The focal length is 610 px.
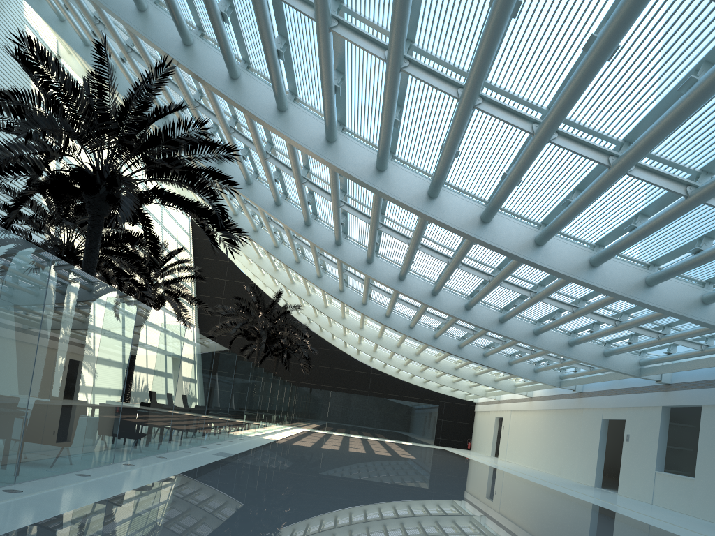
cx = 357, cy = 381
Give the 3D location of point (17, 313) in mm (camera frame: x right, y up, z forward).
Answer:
(-3601, 722, 6440)

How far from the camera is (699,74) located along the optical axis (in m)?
5.42

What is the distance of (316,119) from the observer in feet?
32.9

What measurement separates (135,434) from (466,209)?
6774 mm

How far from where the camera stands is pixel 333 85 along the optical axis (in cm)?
833

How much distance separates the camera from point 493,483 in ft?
54.4

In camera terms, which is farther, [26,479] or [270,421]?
[270,421]

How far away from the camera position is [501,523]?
9282 millimetres

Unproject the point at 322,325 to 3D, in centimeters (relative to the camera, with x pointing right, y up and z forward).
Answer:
(-199, 314, 3430)

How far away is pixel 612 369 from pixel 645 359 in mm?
825

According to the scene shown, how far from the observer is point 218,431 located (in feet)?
56.3

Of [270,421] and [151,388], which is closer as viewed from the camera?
[151,388]

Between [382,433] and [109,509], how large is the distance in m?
33.2

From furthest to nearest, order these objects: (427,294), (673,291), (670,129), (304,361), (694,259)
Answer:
(304,361) > (427,294) > (673,291) > (694,259) > (670,129)

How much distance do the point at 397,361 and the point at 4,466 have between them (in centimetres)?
2836

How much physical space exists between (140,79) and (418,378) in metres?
28.4

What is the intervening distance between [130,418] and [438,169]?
6349 millimetres

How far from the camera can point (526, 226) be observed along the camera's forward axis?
996 cm

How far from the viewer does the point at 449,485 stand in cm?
1426

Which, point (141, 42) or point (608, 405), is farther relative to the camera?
point (608, 405)

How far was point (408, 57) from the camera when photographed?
701cm

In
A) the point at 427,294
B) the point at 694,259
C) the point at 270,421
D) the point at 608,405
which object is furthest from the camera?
the point at 270,421

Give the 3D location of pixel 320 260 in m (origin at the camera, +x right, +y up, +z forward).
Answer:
(-1.27, 4.10, 20.70)
